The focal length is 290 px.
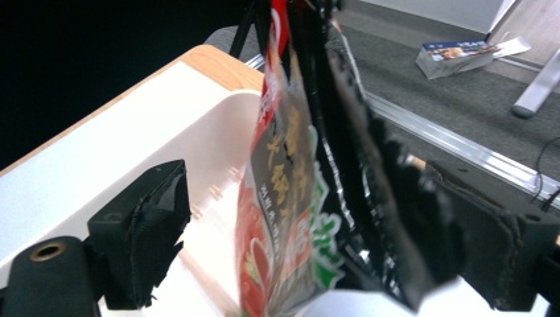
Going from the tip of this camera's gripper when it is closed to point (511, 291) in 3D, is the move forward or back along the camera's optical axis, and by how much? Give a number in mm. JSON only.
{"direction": "back", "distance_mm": 50}

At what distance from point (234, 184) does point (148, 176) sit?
19.9 centimetres

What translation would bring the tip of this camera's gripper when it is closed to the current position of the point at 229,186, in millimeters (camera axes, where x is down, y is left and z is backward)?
(21, 57, -165)

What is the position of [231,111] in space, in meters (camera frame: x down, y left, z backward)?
(-0.038, 0.039, -0.237)

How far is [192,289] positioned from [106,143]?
224mm

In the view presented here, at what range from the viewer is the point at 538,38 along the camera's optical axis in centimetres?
128.1

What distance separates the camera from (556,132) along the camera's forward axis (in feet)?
3.30

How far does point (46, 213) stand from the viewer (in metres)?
0.30

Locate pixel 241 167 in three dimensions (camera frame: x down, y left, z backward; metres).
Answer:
(0.009, 0.037, -0.280)

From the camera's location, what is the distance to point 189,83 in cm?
40.1

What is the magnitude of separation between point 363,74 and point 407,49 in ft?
0.88

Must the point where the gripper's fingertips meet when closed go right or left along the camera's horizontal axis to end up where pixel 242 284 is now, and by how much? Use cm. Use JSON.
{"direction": "left", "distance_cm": 3.3}

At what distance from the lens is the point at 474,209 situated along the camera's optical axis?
0.222 ft

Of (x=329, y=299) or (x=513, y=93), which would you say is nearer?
(x=329, y=299)

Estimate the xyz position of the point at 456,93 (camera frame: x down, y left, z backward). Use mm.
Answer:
(-266, -721, -1165)

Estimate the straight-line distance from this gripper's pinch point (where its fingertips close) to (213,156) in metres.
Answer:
0.15

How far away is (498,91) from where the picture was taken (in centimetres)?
114.2

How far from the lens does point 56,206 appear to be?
303mm

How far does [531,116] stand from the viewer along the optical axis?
41.56 inches

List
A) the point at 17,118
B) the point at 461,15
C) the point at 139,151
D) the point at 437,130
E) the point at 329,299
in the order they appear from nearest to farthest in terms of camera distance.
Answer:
the point at 329,299
the point at 139,151
the point at 17,118
the point at 437,130
the point at 461,15

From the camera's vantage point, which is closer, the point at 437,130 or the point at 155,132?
the point at 155,132

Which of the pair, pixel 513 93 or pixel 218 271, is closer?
pixel 218 271

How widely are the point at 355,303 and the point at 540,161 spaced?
1106mm

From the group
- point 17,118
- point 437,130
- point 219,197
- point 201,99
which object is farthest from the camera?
point 437,130

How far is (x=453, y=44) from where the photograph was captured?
122.2 centimetres

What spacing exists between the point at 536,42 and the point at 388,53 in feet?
2.06

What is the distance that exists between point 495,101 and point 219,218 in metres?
1.27
